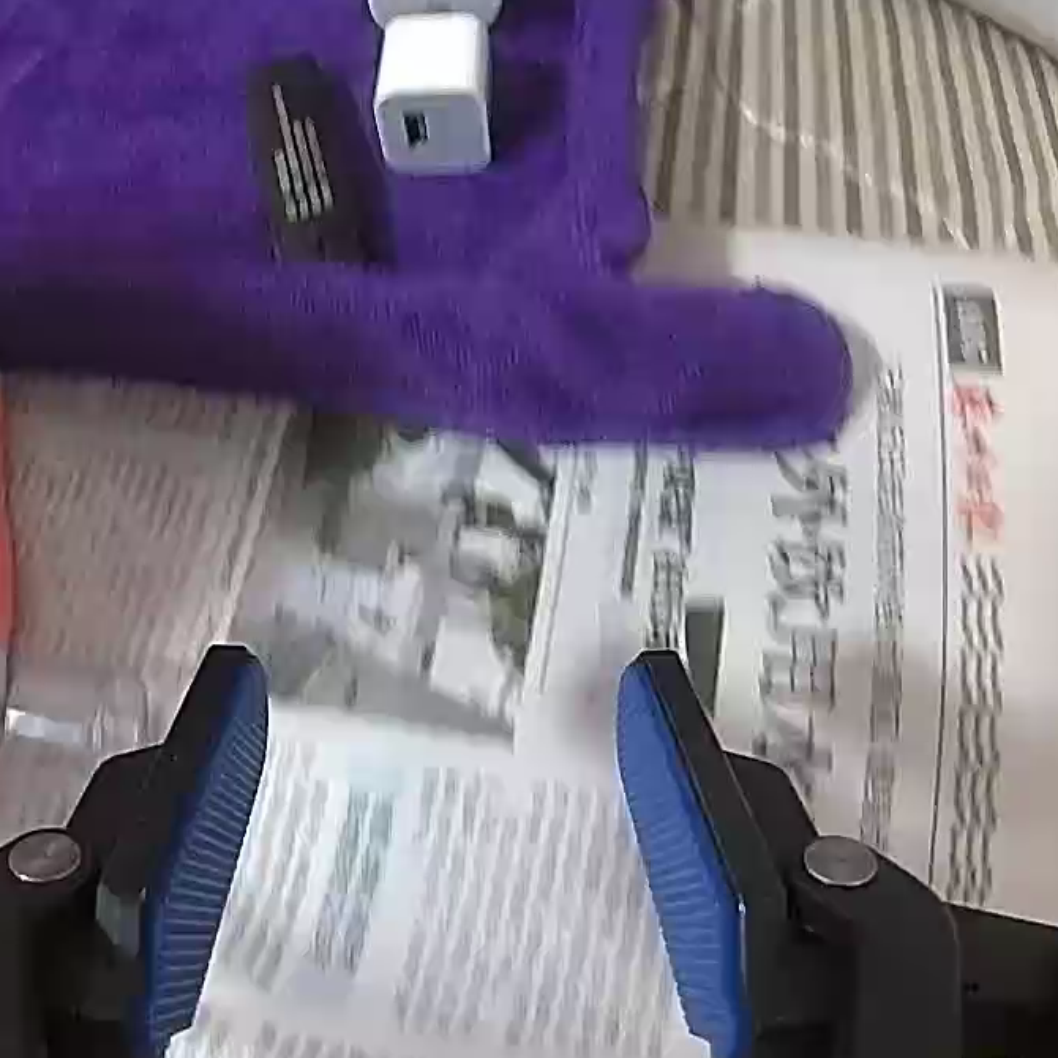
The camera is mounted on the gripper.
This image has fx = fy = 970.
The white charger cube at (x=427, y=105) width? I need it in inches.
1.0 in
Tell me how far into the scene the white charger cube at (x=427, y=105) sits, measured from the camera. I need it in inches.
8.5 in
